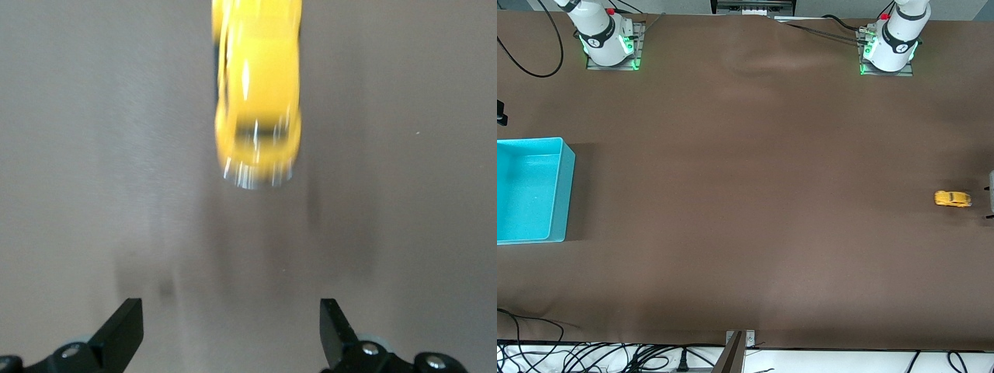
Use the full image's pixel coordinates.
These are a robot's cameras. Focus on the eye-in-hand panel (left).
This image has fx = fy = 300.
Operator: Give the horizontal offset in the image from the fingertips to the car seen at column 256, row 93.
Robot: Looks like 1.3cm right.
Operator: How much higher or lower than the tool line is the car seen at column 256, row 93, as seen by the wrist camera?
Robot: Moving 10.7cm up aligns it.
